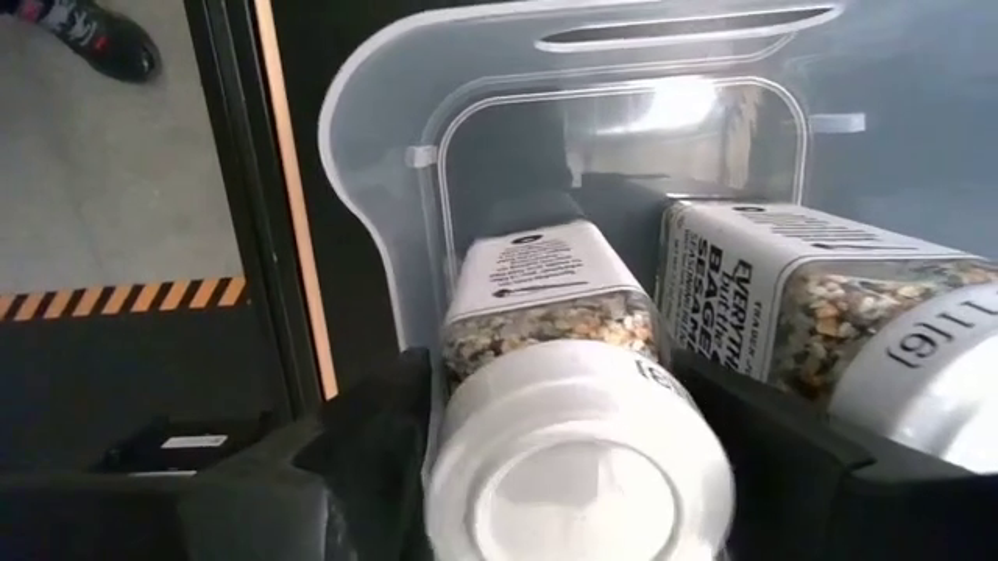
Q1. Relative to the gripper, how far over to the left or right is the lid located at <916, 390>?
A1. Something like 4.9 cm right.

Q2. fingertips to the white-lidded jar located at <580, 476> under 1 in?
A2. No.

